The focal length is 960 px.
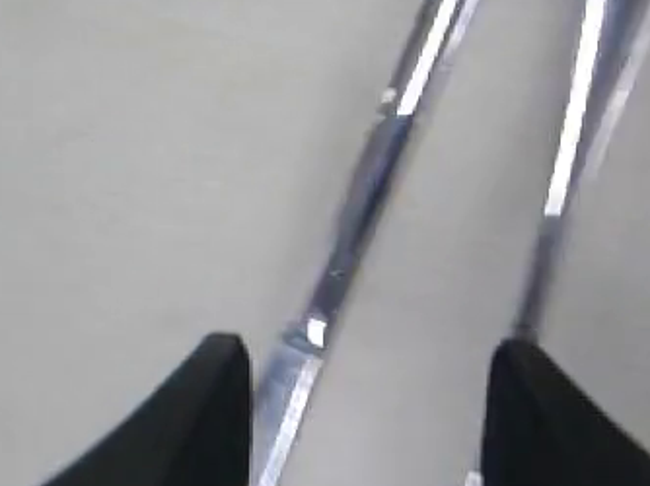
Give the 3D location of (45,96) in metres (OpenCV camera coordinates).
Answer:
(-0.072, -0.038, 0.247)

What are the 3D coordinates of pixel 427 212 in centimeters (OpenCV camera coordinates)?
(2.4, -0.7, 22.6)

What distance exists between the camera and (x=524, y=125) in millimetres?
219

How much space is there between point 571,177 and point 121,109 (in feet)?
0.367

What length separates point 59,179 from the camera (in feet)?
0.812

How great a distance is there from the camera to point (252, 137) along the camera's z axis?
0.770 ft

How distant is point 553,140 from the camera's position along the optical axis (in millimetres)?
218

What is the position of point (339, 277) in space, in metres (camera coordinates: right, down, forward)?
(0.004, 0.008, 0.232)

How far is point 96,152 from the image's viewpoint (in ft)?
0.802

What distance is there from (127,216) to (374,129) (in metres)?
0.067

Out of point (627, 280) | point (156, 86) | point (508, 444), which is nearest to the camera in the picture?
point (508, 444)

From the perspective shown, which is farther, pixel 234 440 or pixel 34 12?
pixel 34 12

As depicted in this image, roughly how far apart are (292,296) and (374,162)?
0.127 ft

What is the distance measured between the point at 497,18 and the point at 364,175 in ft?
0.158

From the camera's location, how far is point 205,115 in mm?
237

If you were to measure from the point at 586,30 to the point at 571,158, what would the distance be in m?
0.029

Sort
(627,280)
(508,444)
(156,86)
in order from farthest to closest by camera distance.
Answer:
(156,86) > (627,280) > (508,444)

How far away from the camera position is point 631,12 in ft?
0.692

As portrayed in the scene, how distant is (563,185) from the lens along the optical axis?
21.8 centimetres

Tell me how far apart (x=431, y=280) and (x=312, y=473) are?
0.182ft

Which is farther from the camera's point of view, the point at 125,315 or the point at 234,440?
the point at 125,315

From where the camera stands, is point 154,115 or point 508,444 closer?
point 508,444

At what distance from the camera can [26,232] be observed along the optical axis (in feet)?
0.823
